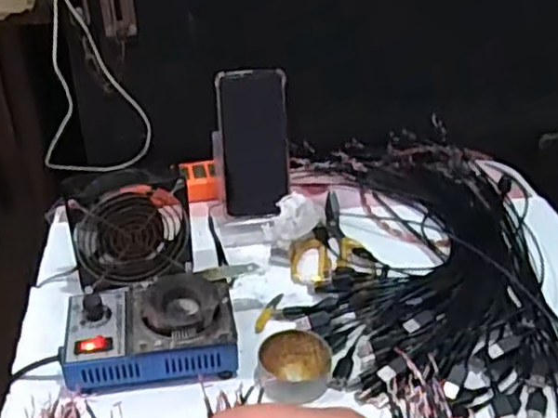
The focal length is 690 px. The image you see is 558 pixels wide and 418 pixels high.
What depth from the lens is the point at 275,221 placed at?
75.3 cm

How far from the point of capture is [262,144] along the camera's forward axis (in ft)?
2.566

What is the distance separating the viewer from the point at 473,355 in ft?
2.051

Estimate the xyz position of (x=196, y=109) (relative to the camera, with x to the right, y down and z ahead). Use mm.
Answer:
(-96, -117, 806)

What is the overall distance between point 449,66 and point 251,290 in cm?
38.6

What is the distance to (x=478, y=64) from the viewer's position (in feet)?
2.843

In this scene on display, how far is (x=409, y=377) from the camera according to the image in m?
0.561

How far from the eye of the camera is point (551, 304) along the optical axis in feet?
2.275

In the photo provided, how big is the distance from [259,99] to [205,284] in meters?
0.244

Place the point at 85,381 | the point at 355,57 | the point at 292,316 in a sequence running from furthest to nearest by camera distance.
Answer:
the point at 355,57, the point at 292,316, the point at 85,381

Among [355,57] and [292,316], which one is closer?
[292,316]

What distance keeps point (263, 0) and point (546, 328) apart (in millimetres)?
468

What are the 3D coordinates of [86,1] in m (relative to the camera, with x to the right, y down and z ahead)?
(-0.211, -0.229, 0.753)

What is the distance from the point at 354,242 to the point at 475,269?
0.129 meters

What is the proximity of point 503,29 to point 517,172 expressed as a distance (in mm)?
179

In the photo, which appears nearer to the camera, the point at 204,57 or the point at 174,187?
the point at 174,187

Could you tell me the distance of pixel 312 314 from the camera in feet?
2.194

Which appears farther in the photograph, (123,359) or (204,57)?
(204,57)

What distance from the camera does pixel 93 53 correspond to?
2.546 feet

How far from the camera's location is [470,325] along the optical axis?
0.648m

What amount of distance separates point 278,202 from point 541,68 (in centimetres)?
37.4

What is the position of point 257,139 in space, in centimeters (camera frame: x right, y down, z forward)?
(-2.5, -7.8, 78.1)

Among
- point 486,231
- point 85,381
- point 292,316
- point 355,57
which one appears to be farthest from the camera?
point 355,57
